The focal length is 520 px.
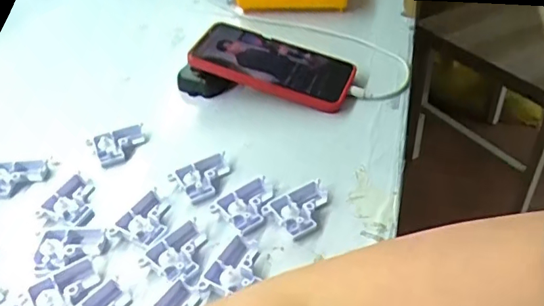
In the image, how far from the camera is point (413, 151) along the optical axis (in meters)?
1.39

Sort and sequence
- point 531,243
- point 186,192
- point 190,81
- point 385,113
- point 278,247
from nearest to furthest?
point 531,243, point 278,247, point 186,192, point 385,113, point 190,81

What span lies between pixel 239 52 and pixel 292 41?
0.462ft

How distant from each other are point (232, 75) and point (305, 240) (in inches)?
8.04

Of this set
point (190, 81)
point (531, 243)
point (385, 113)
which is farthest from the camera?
point (190, 81)

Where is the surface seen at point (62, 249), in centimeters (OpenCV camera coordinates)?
(-15.3, 7.0, 37.5)

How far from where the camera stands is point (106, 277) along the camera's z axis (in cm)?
37.2

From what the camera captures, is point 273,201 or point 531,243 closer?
point 531,243

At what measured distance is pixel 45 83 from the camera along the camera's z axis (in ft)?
2.31

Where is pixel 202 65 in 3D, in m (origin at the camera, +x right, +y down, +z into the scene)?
(-0.071, -0.089, 0.522)

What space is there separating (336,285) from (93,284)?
0.21 meters

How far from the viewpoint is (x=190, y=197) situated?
16.30 inches

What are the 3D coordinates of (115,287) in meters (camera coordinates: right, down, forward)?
(-0.106, 0.091, 0.349)

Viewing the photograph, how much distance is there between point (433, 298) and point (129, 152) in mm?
339

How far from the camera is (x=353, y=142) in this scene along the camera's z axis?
0.45 m

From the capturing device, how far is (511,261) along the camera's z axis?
186 millimetres

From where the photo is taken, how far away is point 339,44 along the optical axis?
23.11 inches

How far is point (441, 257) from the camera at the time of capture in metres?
0.20

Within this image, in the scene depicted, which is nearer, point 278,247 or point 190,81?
point 278,247

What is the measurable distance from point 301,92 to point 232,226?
0.17m

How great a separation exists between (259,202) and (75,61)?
0.41 m

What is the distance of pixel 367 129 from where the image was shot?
0.45 m

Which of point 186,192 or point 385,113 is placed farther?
point 385,113
